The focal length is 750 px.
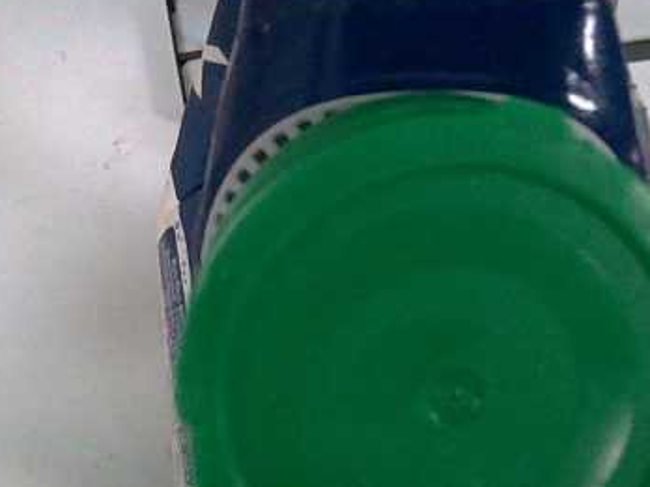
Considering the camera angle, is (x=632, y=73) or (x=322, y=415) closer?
(x=322, y=415)

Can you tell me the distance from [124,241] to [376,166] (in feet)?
0.710

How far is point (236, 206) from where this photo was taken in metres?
0.060

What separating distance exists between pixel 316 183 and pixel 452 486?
0.026 meters

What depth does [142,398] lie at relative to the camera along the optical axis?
0.238m

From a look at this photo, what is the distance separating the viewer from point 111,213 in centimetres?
26.1

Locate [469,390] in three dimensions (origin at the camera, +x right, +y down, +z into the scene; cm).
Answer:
(1.1, 1.1, 5.8)

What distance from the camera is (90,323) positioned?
9.68 inches

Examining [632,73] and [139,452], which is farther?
[632,73]

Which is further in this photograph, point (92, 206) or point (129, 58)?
point (129, 58)

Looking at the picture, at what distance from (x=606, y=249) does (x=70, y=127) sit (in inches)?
9.78

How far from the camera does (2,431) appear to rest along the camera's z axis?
0.231m

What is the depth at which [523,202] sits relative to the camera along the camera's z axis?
5.5 cm

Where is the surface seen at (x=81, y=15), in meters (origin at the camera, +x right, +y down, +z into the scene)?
(-0.097, -0.091, 0.289)

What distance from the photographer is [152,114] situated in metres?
0.275

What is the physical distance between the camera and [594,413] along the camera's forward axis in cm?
5.9

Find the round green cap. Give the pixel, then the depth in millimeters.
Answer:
(445,385), 58 millimeters
